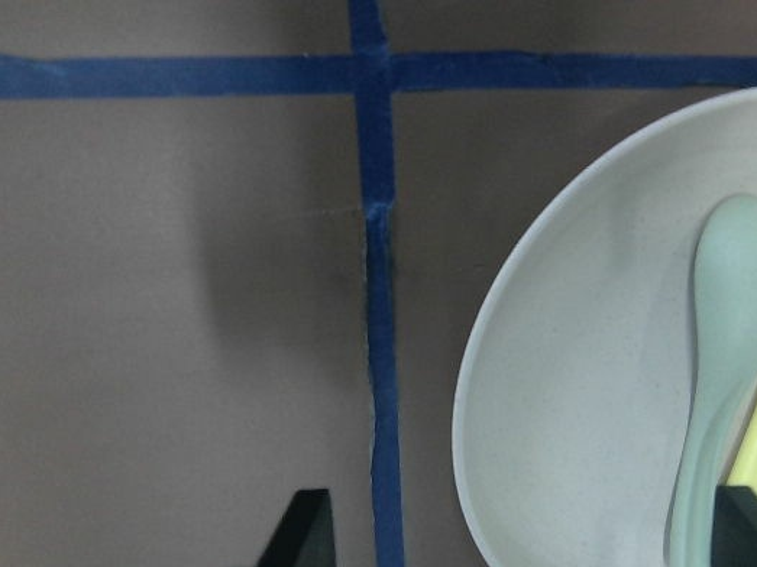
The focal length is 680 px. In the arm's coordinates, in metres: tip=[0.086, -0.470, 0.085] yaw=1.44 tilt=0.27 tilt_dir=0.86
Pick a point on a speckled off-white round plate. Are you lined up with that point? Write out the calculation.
Speckled off-white round plate: at (575, 379)
Spot straight below the gripper: (475, 413)
Error right in the picture ≈ 0.039 m
Error up in the picture ≈ -0.001 m
Picture right, in the arm's axes = (cos(yaw), sin(yaw)) = (cos(1.44), sin(1.44)) = (0.130, 0.991)
Picture up, in the arm's axes = (-sin(yaw), cos(yaw)) = (-0.991, 0.130)
Move = error right × picture right + error up × picture up = 0.039 × (0.130, 0.991) + (-0.001) × (-0.991, 0.130) = (0.006, 0.039) m
Target = tip + move = (0.086, -0.470) + (0.006, 0.039) = (0.092, -0.431) m
Length of the move = √(0.006² + 0.039²) = 0.039 m
Lined up (within 0.02 m)? 0.039 ≥ 0.02, so no
